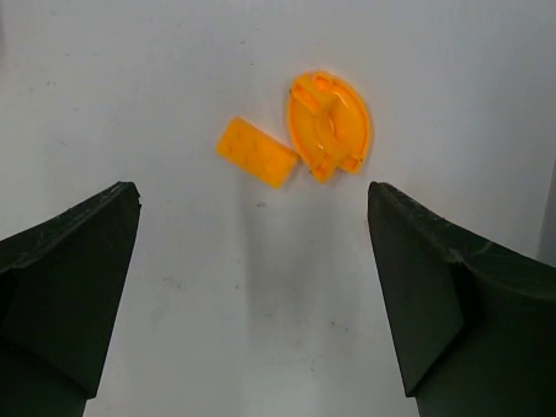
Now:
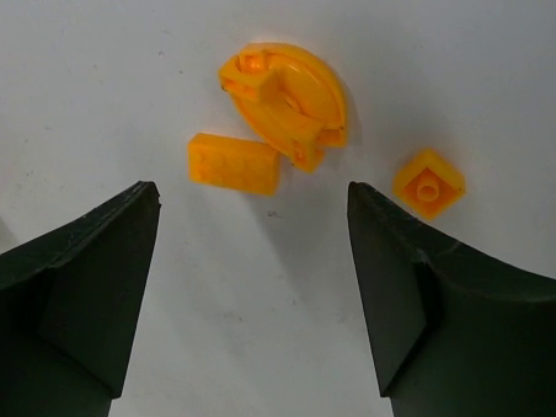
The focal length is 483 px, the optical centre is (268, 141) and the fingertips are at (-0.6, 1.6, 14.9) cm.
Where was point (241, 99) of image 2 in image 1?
[300, 105]
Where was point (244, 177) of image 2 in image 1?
[264, 166]
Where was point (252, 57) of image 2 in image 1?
[322, 79]
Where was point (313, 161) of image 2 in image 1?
[329, 175]
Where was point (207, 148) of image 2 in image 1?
[244, 131]
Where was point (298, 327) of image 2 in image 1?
[229, 310]
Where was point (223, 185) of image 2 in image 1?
[242, 165]
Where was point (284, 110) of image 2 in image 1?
[325, 128]
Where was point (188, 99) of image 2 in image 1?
[245, 86]
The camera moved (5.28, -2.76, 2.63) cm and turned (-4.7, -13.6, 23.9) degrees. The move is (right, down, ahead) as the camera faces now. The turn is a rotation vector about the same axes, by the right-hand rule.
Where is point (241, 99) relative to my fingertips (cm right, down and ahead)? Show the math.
Same point in image 1: (300, 105)
Lens distortion: small
Without the rotation = (300, 105) rotated by (4.7, 13.6, -23.9) degrees = (390, 29)
Shift in x = 390 - 241 = 149 px
Pixels from centre = 390 - 268 = 122 px
Depth = (focal length * move right - pixels from centre * move ahead) / shift = (483 * 5.28 - 122 * 2.63) / 149 = (2550.24 - 320.86) / 149 = 2229.38 / 149 = 15.0 cm
Right of the camera = (x - centre x) * depth / focal length = (241 - 268) * 15.0 / 483 = -0.8 cm
Down from the camera = (y - centre y) * depth / focal length = (99 - 141) * 15.0 / 483 = -1.3 cm
Offset = (right, down, depth) - fingertips = (-0.8, -1.3, 15.0) - (-0.6, 1.6, 14.9) = (-0.2, -2.9, 0.1) cm
Would the fingertips close on that exact spot? no
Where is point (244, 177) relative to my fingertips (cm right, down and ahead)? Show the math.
Same point in image 1: (264, 166)
Lens distortion: small
Without the rotation = (264, 166) rotated by (4.7, 13.6, -23.9) degrees = (380, 103)
Shift in x = 380 - 244 = 136 px
Pixels from centre = 380 - 268 = 112 px
Depth = (focal length * move right - pixels from centre * move ahead) / shift = (483 * 5.28 - 112 * 2.63) / 136 = (2550.24 - 294.56) / 136 = 2255.68 / 136 = 16.6 cm
Right of the camera = (x - centre x) * depth / focal length = (244 - 268) * 16.6 / 483 = -0.8 cm
Down from the camera = (y - centre y) * depth / focal length = (177 - 141) * 16.6 / 483 = 1.2 cm
Offset = (right, down, depth) - fingertips = (-0.8, 1.2, 16.6) - (-0.6, 1.6, 14.9) = (-0.2, -0.4, 1.7) cm
Would the fingertips close on that exact spot? maybe
